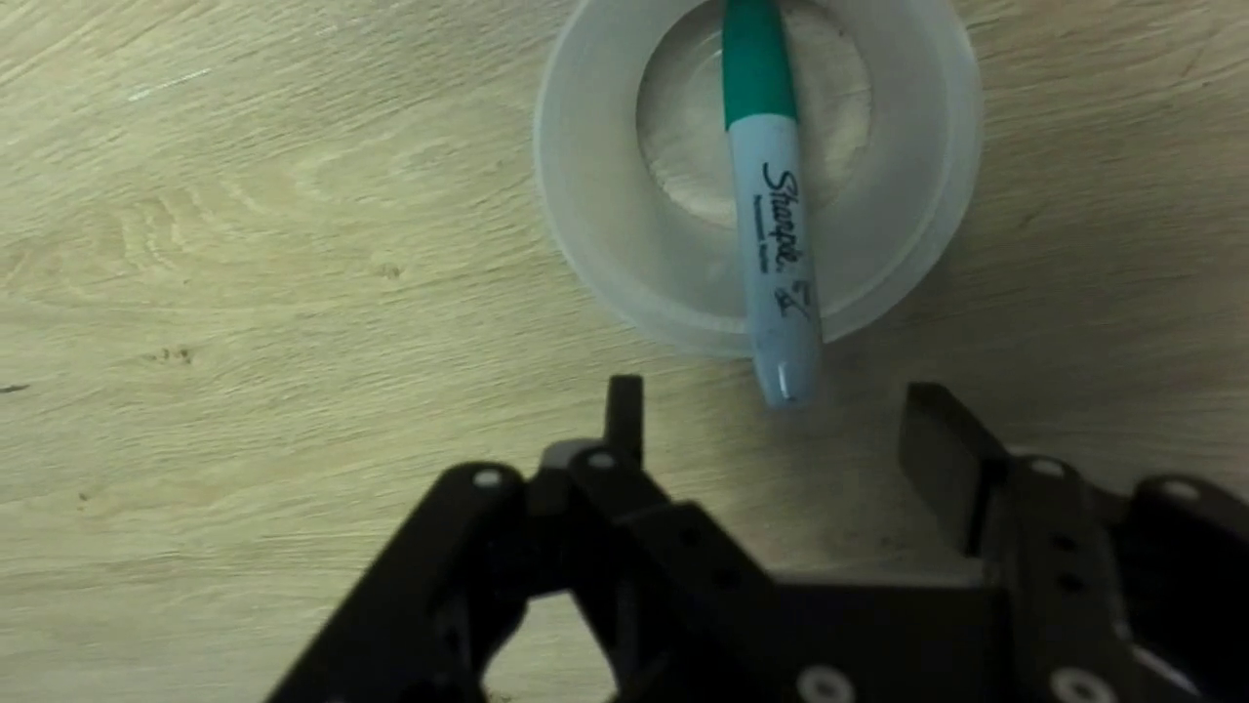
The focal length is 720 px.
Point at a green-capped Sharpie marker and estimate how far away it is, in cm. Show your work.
Pixel: (761, 108)
Opposite edges: (736, 205), (805, 198)
Apparent size = √((805 - 736)² + (205 - 198)²) = 69 px
True size ≈ 2.1 cm
Distance from the camera = focal length × true size / apparent size = 720 × 2.1 / 69 = 21.9 cm
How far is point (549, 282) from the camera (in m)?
0.30
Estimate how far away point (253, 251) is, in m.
0.32
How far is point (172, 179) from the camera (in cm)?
31.1
